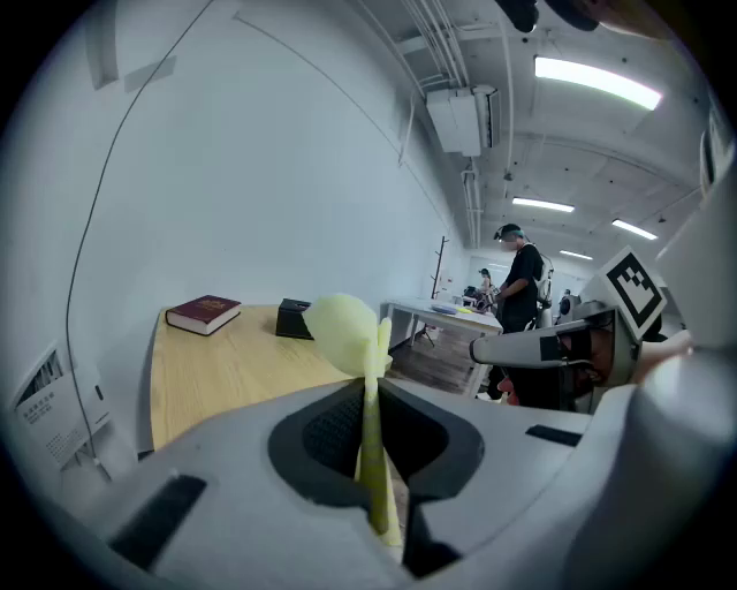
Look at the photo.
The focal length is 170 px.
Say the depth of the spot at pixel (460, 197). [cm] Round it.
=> 339 centimeters.
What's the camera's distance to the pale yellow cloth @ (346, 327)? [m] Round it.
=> 0.12 meters.
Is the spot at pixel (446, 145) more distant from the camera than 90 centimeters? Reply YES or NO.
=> YES.
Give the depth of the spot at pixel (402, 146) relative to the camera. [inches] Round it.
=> 55 inches.
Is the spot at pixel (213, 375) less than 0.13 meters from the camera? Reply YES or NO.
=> NO.
